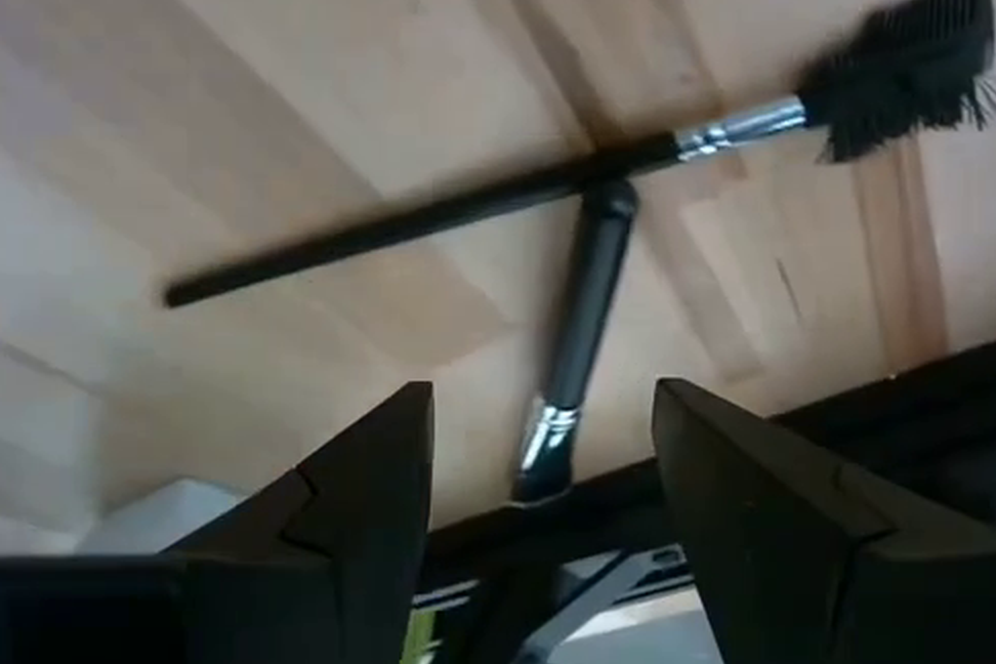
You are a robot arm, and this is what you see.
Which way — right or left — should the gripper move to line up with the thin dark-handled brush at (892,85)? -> Right
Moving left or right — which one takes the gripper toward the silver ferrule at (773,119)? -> Right
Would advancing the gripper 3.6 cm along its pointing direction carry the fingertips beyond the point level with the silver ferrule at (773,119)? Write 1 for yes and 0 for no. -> 1
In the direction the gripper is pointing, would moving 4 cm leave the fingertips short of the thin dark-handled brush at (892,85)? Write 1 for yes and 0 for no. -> 0
